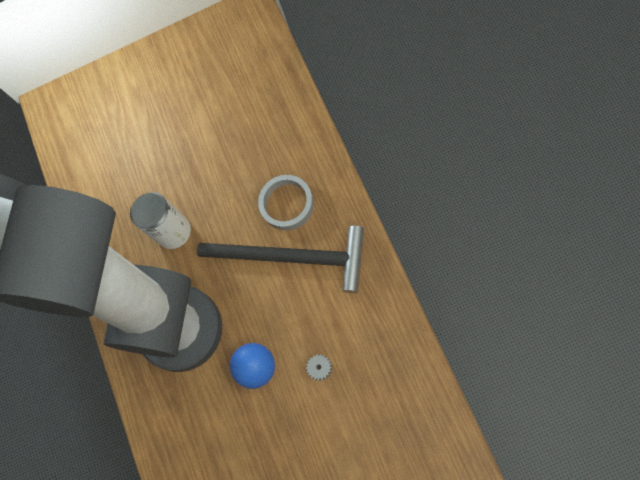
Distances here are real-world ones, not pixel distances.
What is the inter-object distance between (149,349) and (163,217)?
0.235 meters

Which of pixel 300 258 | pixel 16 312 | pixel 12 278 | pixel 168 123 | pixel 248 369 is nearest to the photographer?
pixel 12 278

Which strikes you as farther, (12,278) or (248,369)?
(248,369)

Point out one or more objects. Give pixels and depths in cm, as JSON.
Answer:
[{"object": "gear", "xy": [322, 371], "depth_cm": 125.8}, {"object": "can", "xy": [160, 220], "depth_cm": 126.5}]

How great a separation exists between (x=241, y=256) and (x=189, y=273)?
0.102m

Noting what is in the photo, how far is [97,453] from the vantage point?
6.600ft

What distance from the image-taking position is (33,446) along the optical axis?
204.5cm

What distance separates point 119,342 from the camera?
3.686ft

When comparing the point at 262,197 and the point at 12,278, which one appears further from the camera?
the point at 262,197

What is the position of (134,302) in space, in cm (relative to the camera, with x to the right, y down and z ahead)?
(-24.0, 8.1, 101.4)

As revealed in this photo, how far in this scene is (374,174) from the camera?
2104mm

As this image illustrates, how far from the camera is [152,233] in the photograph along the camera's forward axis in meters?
1.287

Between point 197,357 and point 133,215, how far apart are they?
0.833ft

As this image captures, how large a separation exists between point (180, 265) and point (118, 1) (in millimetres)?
487

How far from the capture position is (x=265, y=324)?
1312mm

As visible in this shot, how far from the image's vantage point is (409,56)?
2.188 metres

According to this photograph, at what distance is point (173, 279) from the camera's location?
116.1 centimetres

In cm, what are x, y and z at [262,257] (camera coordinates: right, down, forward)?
(-9.7, 3.0, 132.4)
